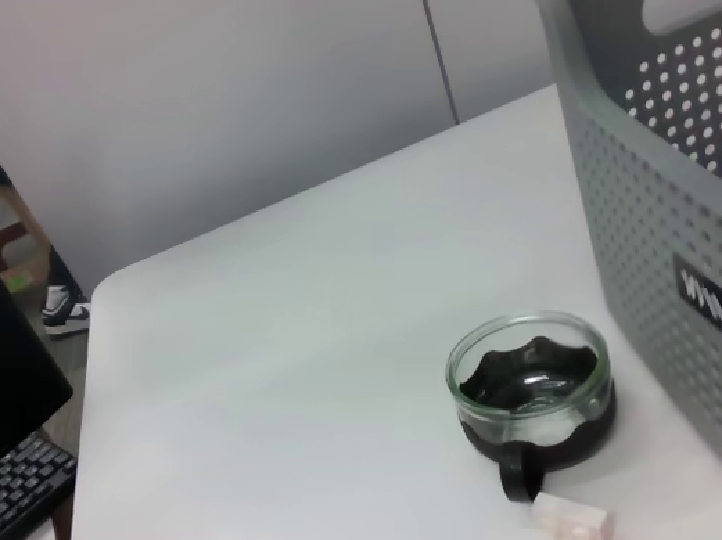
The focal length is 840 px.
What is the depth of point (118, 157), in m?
0.737
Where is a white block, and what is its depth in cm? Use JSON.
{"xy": [571, 522], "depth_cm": 36.0}
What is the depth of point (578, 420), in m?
0.376
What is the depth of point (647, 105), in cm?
43.8
